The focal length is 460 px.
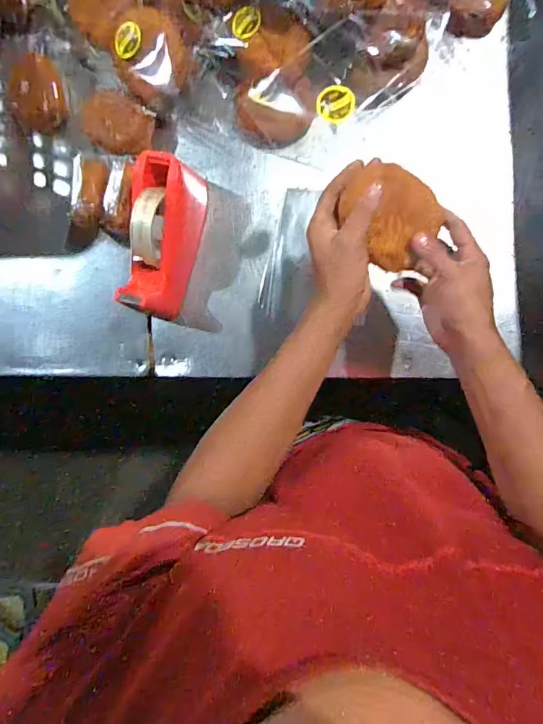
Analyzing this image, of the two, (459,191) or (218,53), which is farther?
(459,191)

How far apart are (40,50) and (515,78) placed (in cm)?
66.1

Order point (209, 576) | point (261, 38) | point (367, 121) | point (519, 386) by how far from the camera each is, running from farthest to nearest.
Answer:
point (367, 121)
point (261, 38)
point (519, 386)
point (209, 576)

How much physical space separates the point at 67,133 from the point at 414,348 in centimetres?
58.4

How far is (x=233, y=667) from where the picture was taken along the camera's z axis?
21.4 cm

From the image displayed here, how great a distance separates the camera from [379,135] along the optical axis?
640 mm

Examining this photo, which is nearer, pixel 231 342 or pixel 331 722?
pixel 331 722

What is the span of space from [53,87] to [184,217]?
27.9cm

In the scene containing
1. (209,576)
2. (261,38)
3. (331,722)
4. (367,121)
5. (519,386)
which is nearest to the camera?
(331,722)

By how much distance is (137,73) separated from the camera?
61.5 cm

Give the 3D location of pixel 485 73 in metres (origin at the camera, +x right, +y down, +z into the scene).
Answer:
(0.293, -0.394, 0.631)

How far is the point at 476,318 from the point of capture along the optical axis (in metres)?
0.446

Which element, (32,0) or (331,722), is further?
(32,0)

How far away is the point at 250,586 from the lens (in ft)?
0.868

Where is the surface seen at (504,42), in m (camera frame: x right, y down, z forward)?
(0.311, -0.426, 0.616)

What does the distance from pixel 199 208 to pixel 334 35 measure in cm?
26.5

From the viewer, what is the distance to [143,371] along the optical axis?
70.0 cm

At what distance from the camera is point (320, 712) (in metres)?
0.194

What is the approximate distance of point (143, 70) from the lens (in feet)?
2.009

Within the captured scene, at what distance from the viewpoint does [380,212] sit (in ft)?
1.490

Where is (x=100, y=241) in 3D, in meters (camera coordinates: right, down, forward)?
(-0.252, -0.177, 0.681)

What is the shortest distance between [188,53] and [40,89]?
0.235m

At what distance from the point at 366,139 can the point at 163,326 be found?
1.293 feet
